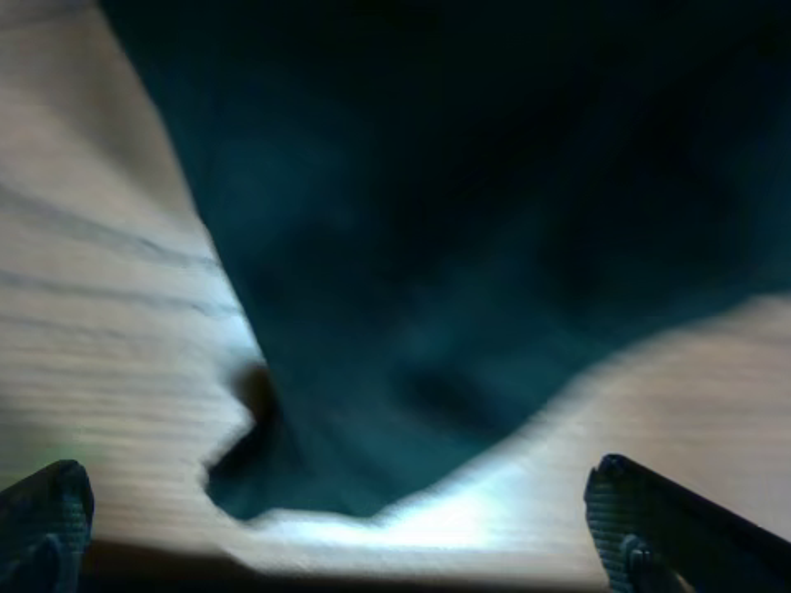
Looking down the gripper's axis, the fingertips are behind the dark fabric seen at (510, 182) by 47mm.
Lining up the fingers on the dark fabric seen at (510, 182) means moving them 38mm right and 43mm up.
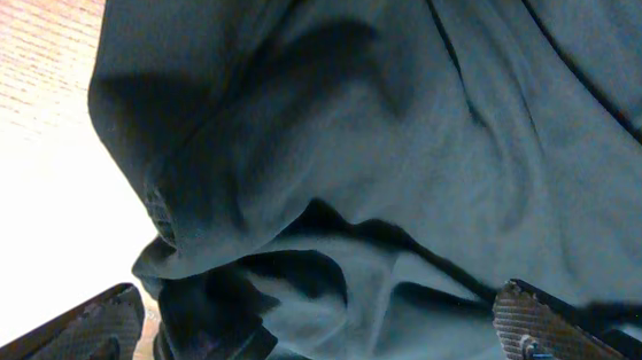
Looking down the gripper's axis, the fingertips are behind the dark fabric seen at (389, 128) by 105mm.
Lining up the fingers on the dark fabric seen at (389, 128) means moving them 35mm right and 9mm up.
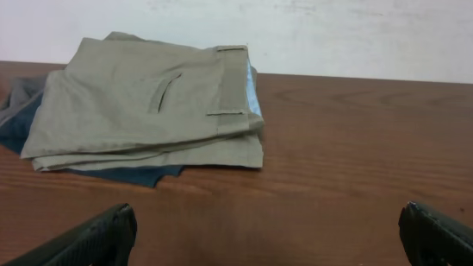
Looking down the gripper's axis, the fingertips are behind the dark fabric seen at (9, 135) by 243mm.
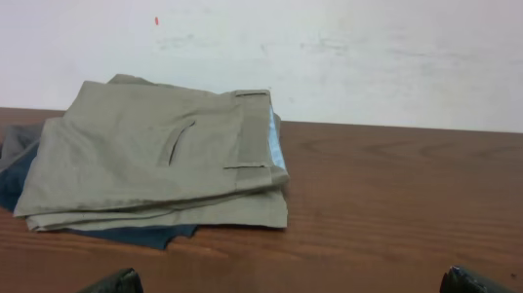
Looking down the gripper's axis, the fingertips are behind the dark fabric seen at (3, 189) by 244mm.
